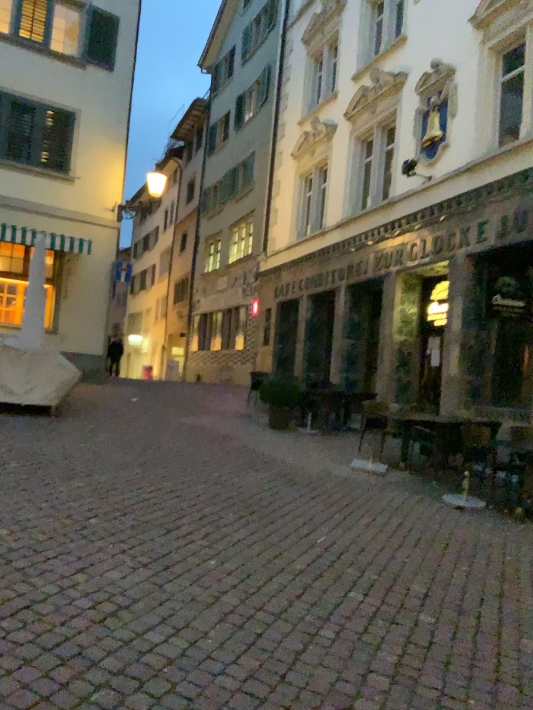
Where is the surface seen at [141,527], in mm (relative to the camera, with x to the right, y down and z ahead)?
(-856, 1243, 4082)

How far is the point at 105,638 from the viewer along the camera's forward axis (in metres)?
2.59

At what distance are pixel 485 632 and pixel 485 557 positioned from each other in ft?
4.11

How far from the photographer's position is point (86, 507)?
4.28 m

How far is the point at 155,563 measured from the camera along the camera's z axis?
3.50m

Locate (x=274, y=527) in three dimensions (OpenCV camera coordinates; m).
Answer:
(0.07, 1.38, 4.54)

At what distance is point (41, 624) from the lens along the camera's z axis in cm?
261

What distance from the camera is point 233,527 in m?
4.41

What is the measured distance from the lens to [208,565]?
11.8ft

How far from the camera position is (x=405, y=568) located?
13.1 ft

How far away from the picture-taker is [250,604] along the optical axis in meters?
3.15

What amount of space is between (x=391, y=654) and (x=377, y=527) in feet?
6.46

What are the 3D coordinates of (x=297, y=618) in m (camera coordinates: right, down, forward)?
(0.16, 1.41, 3.07)

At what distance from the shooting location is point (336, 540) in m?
4.36
